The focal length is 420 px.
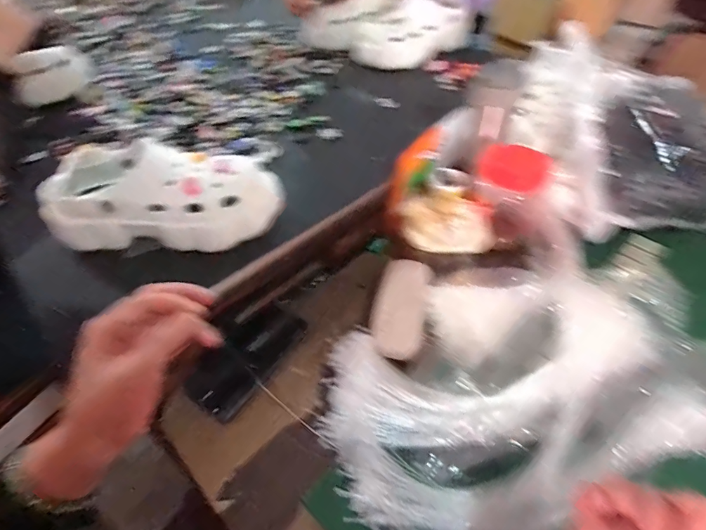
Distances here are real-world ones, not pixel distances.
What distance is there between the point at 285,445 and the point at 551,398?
294 millimetres

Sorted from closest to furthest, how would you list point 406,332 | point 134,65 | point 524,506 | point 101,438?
point 101,438 < point 524,506 < point 406,332 < point 134,65

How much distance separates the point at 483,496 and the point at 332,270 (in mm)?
348

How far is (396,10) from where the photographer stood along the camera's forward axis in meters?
0.858

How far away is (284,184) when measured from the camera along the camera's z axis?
0.624 metres

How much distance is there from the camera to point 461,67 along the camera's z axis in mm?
837

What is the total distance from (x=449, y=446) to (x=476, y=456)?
0.027 metres

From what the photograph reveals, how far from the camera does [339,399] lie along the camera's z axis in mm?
460

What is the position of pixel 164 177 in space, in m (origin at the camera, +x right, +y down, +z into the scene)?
(-0.216, -0.100, 0.451)

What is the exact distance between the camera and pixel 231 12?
1.222 m

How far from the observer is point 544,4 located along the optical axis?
1940 mm

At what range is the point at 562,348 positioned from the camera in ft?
1.716

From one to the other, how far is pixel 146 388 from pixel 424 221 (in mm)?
429

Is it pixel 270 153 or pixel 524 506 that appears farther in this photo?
pixel 270 153

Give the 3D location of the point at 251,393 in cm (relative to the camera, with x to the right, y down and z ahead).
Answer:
(-12.2, 15.3, 48.3)

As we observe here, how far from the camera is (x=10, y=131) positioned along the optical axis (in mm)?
674

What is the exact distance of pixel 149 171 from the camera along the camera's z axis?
1.467 ft

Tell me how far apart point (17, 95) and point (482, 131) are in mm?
794

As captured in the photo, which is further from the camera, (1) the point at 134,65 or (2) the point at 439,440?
(1) the point at 134,65

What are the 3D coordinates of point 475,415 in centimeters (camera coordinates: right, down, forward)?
(13.0, 16.3, 46.7)

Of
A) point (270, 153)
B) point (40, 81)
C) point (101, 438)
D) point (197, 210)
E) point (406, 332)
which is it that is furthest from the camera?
point (40, 81)

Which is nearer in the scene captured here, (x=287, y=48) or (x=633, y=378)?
(x=633, y=378)

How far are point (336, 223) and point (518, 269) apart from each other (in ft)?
0.836
